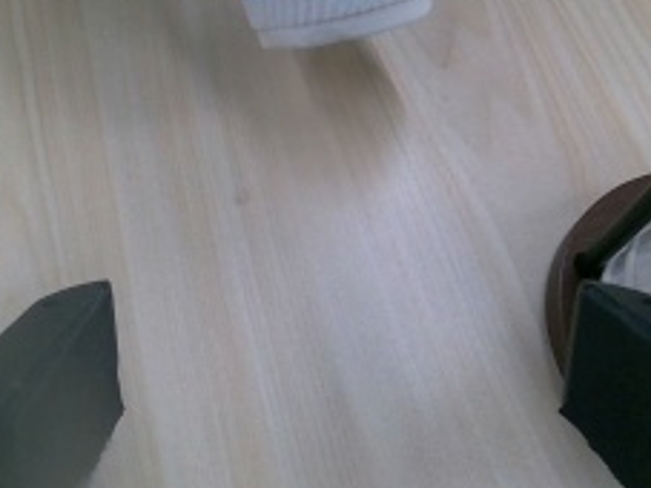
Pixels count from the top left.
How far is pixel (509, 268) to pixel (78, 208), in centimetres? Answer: The distance is about 14.5 centimetres.
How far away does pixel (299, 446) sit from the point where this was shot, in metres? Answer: 0.178 metres, roughly.
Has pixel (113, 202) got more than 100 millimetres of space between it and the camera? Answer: Yes
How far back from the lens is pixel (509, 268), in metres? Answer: 0.206 metres or so.
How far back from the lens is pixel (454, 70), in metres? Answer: The camera is 0.240 metres from pixel (454, 70).
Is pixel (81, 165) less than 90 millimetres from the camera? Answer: No
